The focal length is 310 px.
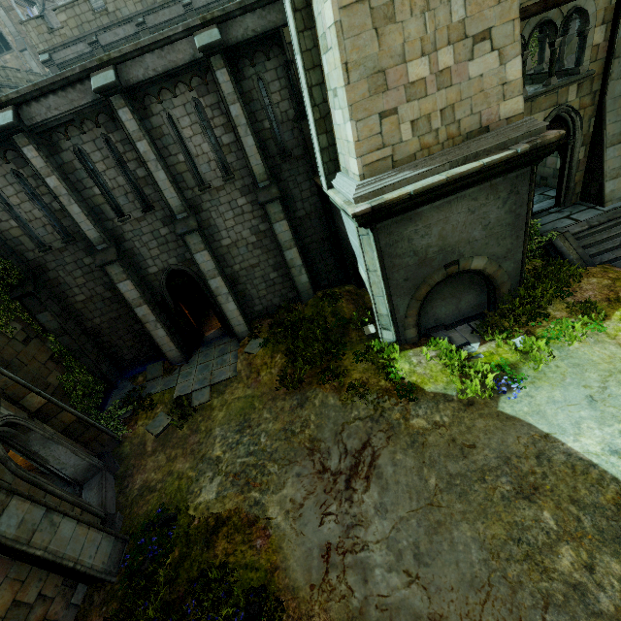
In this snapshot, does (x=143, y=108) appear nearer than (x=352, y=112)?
No

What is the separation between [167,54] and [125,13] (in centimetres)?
1667

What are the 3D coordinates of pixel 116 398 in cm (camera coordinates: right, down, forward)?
(-836, 379, 1341)

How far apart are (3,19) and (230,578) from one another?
55267 mm

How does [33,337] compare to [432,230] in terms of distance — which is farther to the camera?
[33,337]

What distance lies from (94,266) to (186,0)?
18922 mm

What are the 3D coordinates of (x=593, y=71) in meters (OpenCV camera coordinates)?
(8.77, -7.41, 9.62)

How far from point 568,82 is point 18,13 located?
174ft

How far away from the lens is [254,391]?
443 inches

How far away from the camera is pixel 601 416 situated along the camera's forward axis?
6879mm

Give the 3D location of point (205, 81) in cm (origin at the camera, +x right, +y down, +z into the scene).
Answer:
(-333, -727, 984)

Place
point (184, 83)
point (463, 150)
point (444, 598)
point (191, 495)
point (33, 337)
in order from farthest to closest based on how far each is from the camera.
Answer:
point (33, 337) → point (184, 83) → point (191, 495) → point (463, 150) → point (444, 598)

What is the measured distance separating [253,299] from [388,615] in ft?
36.0

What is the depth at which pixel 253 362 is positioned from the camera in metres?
12.2

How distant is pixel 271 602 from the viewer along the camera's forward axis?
6266 mm

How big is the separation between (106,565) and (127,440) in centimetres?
446

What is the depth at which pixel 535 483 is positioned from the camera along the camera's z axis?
255 inches

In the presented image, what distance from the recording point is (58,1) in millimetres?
54969

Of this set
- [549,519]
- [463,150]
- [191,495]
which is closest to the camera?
[549,519]

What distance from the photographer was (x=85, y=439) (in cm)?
1056

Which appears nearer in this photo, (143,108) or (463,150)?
(463,150)

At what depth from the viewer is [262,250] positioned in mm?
12961

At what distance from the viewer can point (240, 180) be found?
1159 centimetres
